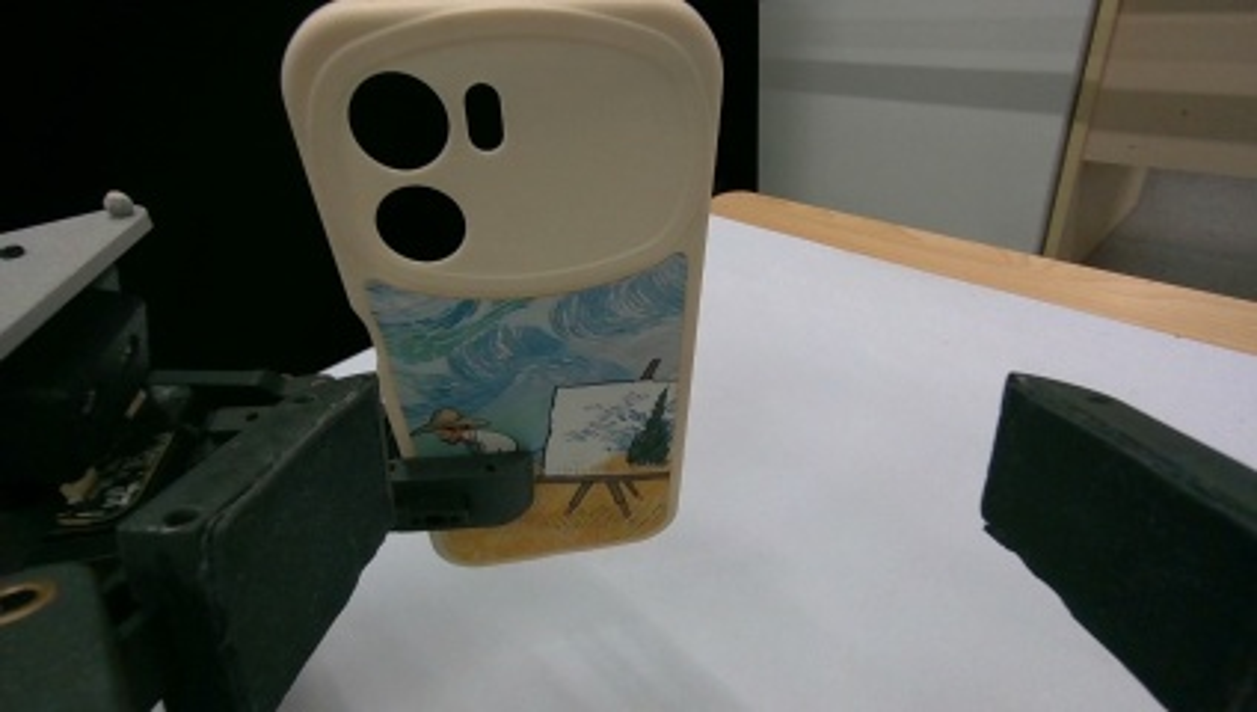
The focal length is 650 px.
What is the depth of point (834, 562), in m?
0.269
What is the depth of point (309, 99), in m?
0.113
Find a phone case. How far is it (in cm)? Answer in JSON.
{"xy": [582, 185], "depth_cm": 13.0}
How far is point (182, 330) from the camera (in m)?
1.028
